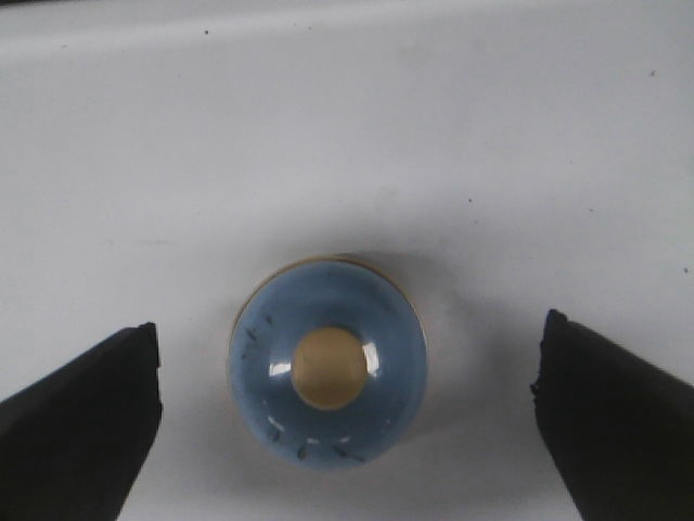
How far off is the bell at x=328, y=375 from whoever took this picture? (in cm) 14.0
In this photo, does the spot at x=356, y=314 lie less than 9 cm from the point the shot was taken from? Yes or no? no
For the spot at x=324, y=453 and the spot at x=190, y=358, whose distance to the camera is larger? spot at x=190, y=358
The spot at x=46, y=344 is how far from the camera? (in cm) 17.7
